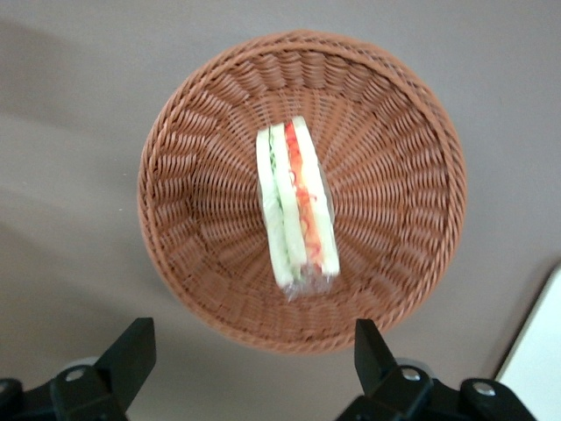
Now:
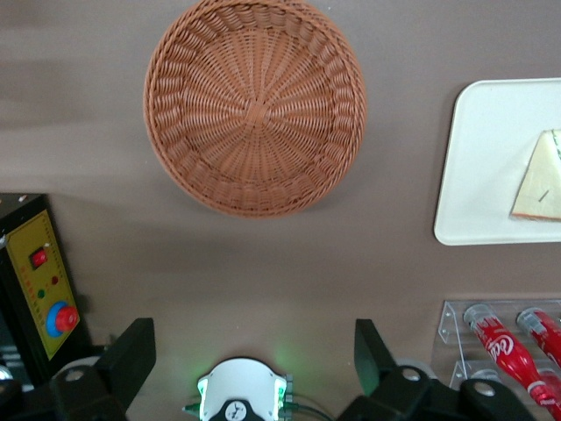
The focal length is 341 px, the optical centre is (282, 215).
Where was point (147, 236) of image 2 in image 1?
[79, 309]
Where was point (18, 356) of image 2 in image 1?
out of view
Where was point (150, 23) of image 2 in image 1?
[203, 39]
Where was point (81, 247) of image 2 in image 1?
out of view
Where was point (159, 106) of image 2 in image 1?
[171, 145]
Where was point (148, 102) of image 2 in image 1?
[158, 134]
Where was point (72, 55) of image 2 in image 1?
[80, 40]
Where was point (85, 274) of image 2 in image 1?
out of view
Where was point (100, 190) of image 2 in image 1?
[38, 225]
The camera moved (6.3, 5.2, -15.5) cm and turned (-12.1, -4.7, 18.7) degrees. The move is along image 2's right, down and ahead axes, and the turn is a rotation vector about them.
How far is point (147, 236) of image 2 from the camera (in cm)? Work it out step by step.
Same point in image 1: (79, 309)
Lens distortion: small
With the camera's turn undone = (79, 309) rotated by (12.1, 4.7, -18.7) degrees = (149, 284)
Shift in y = 284 − 236 = 48 px
Pixels from centre = 284 − 215 = 69 px
Depth = (focal length × move down − pixels from centre × move ahead) / shift = (341 × 5.2 − 69 × (-15.5)) / 48 = (1773.2 − (-1069.5)) / 48 = 2842.7 / 48 = 59.2 cm
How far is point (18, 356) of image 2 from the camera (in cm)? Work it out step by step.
Same point in image 1: out of view, so can't triangulate
Estimated depth ≈ 51.7 cm
